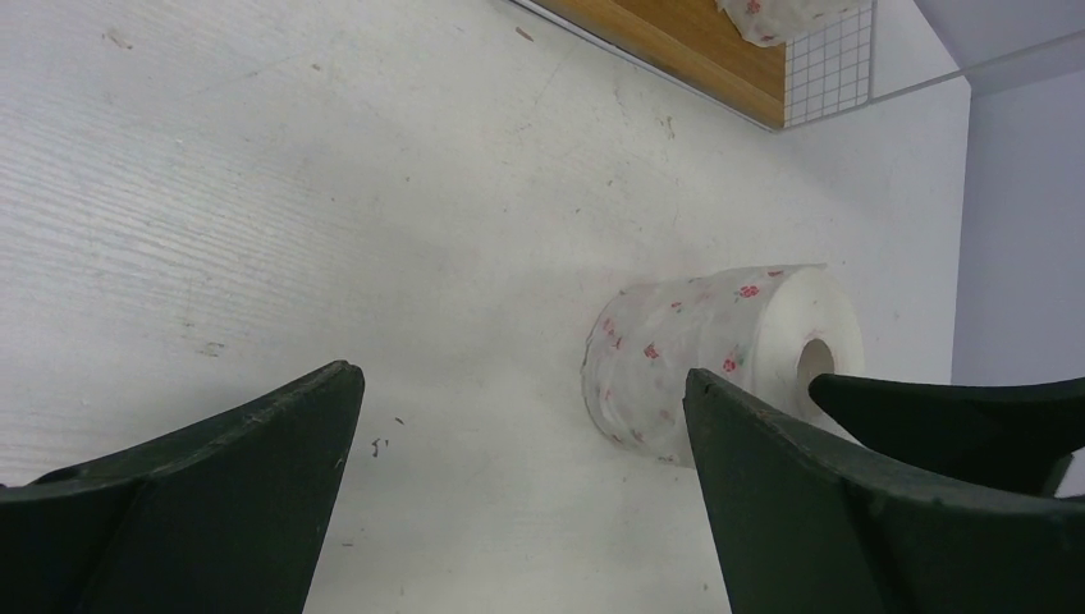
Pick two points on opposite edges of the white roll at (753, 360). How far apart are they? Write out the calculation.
Actual size ≈ 15.5 cm
Opposite edges: (584, 390), (860, 342)
Size in pixels = sqrt((860 - 584)^2 + (390 - 342)^2) = 280 px
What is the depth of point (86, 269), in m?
0.197
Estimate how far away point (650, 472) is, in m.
0.370
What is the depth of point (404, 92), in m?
0.270
